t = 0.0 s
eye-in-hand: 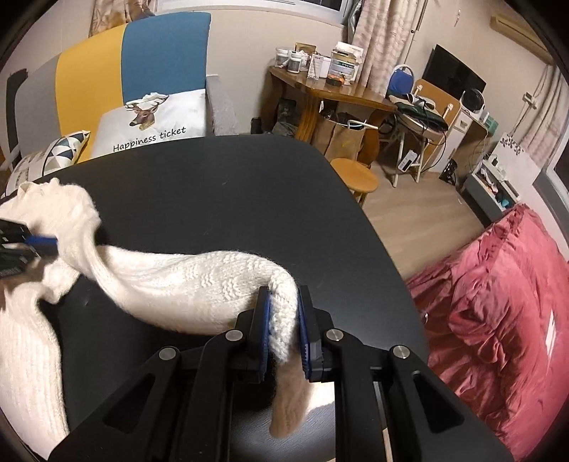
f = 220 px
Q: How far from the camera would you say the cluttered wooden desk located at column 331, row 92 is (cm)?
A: 72.0
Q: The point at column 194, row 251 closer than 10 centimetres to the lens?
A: no
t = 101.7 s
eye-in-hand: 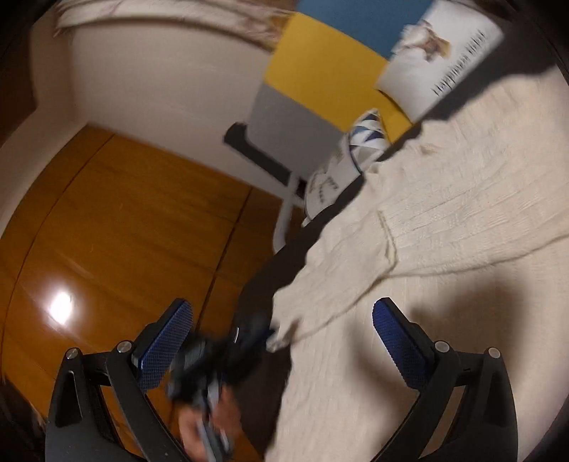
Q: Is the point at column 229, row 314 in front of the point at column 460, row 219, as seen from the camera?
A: no
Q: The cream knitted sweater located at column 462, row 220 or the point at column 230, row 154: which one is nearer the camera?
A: cream knitted sweater located at column 462, row 220
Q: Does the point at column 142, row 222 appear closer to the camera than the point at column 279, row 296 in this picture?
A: no
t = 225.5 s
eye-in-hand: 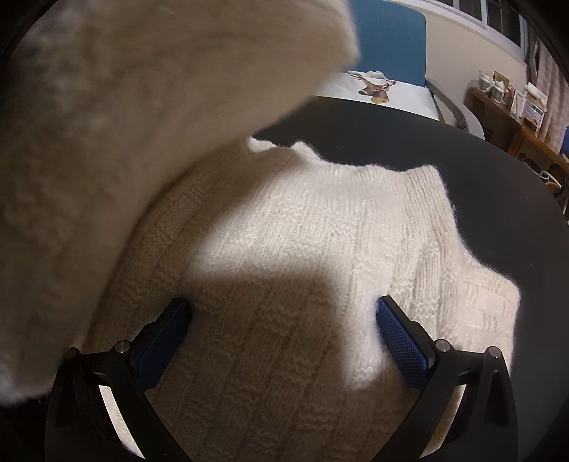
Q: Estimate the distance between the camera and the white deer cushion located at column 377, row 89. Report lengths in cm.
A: 54.0
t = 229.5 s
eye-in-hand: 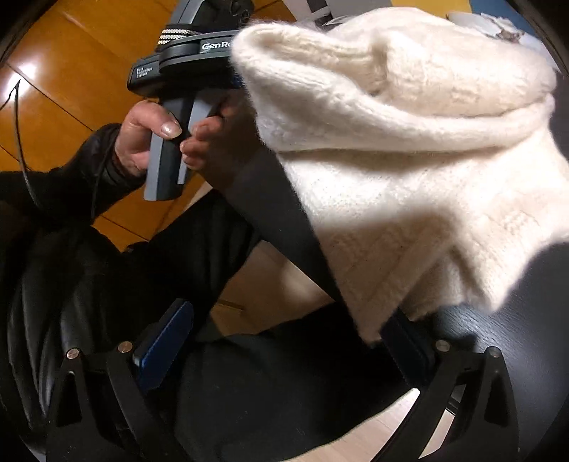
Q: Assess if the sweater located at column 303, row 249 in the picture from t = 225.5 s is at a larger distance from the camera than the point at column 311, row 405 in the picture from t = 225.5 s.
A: yes
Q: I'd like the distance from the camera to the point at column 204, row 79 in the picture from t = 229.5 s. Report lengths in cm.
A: 11.3
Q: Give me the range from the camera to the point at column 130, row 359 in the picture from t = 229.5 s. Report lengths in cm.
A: 5.7
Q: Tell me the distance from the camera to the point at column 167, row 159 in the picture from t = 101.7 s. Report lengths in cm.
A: 147.8
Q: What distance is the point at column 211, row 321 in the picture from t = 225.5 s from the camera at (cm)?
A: 9.7
